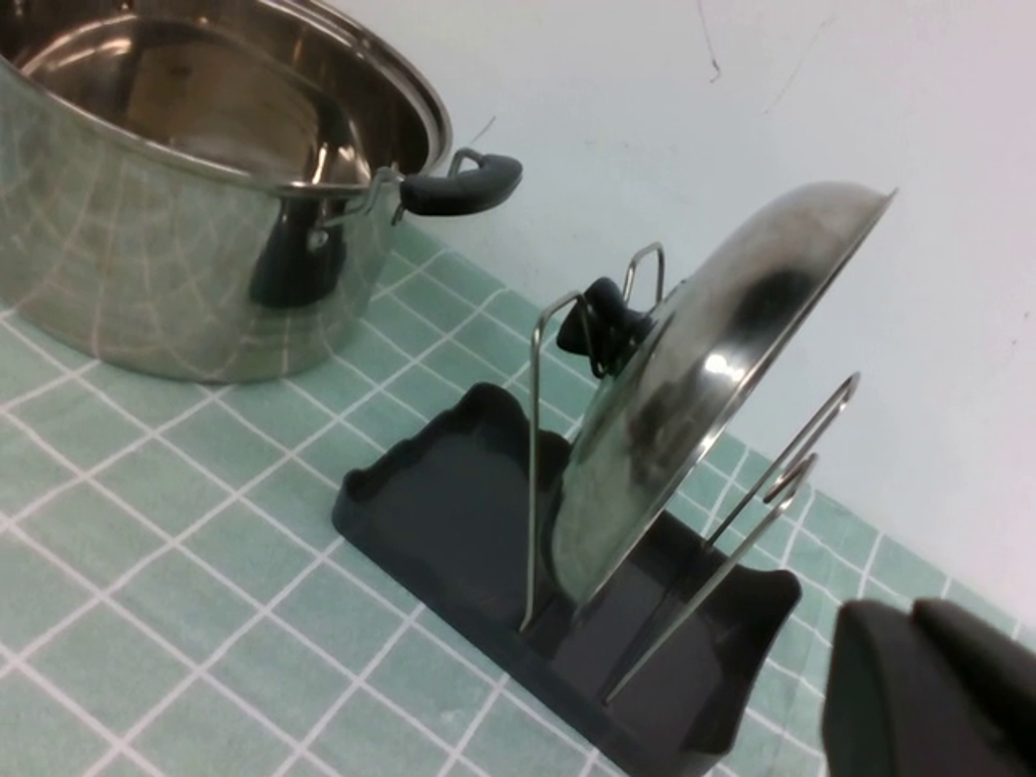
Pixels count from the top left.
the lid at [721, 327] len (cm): 17
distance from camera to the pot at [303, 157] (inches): 23
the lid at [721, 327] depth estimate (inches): 13
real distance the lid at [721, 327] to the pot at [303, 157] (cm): 35
